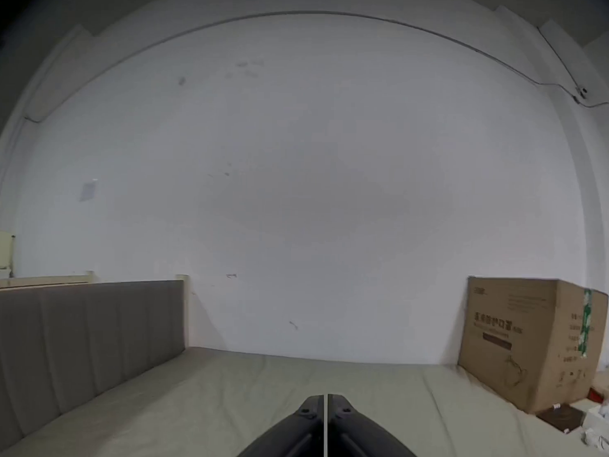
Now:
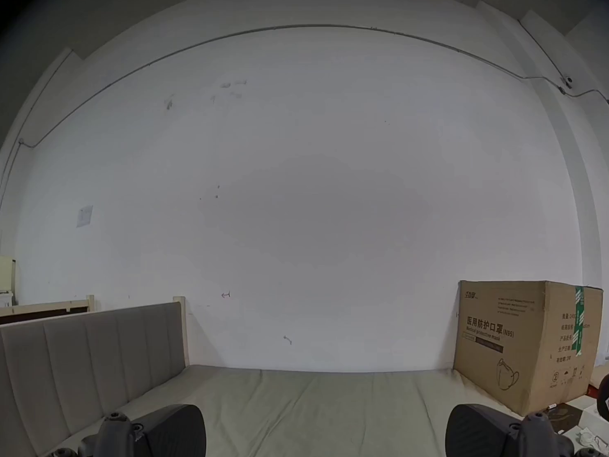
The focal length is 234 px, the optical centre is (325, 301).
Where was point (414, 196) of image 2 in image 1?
[428, 188]
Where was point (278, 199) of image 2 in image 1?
[292, 181]
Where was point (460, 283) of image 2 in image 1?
[469, 278]
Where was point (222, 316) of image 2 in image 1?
[227, 297]
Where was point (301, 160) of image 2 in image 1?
[317, 144]
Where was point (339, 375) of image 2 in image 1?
[344, 364]
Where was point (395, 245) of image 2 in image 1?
[407, 236]
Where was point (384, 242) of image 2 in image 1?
[396, 232]
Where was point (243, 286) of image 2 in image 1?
[250, 267]
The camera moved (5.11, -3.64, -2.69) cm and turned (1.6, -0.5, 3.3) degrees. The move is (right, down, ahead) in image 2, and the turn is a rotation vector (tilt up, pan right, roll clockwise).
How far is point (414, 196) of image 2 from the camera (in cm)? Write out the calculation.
Same point in image 1: (428, 188)
Lens distortion: too large to triangulate
Depth by eye ≈ 113.0 cm
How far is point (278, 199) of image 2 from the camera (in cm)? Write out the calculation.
Same point in image 1: (292, 181)
Lens distortion: too large to triangulate
Depth by eye ≈ 112.5 cm
